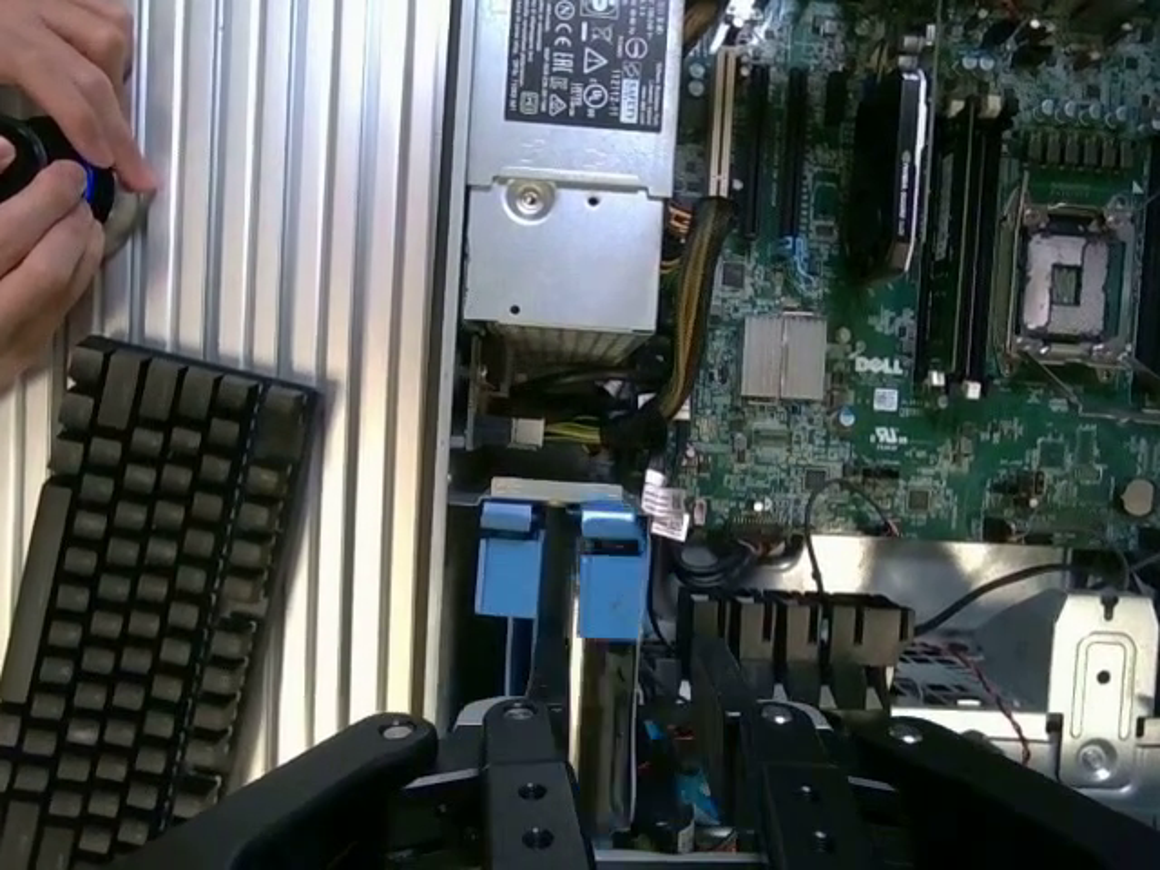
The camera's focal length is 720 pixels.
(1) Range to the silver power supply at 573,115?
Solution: 228 mm
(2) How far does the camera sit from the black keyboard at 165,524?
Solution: 361 mm
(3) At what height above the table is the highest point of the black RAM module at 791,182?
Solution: 24 mm
